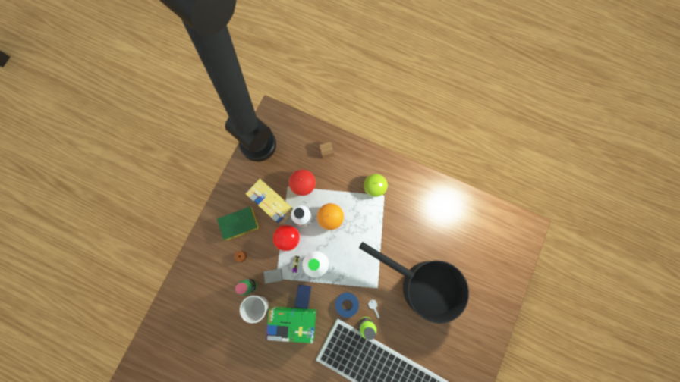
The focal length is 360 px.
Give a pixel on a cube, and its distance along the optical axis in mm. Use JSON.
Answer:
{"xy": [326, 150], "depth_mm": 1125}

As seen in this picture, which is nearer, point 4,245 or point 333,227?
point 333,227

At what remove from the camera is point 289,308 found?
3.482 feet

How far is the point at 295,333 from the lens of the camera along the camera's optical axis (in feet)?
3.248

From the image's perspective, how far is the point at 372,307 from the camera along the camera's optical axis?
42.09 inches

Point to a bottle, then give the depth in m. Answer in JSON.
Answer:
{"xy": [316, 264], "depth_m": 0.900}

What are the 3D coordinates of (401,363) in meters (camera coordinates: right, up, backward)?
(0.176, -0.496, -1.028)

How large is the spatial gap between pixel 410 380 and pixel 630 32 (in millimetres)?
2345

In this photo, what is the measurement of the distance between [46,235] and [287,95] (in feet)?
4.727

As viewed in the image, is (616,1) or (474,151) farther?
(616,1)

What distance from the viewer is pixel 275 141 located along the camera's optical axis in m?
1.155

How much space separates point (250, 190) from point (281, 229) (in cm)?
14.6

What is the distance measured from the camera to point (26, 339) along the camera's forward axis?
174.1cm

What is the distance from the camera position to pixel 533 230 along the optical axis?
1120 mm

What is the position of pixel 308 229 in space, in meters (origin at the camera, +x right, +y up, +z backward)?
(-0.098, -0.119, -1.115)

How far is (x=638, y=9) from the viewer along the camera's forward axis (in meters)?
2.113

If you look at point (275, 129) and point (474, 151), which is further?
point (474, 151)

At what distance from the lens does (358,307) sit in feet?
3.458

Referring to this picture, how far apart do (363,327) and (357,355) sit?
0.131 meters
